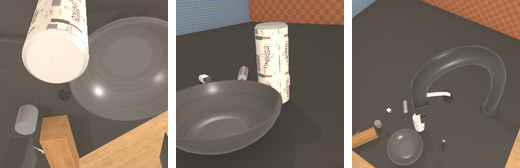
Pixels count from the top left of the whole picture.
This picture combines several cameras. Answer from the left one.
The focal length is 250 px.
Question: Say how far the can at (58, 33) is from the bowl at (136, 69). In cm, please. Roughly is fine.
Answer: I get 21 centimetres.

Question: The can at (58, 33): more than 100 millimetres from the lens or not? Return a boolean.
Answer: true

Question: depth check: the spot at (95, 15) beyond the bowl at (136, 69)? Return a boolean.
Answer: false

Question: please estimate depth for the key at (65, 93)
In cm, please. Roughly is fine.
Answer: Depth: 40 centimetres.

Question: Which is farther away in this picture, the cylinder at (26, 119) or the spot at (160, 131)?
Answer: The spot at (160, 131) sits farther back.

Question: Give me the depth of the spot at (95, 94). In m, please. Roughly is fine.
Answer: Depth: 0.37 metres.

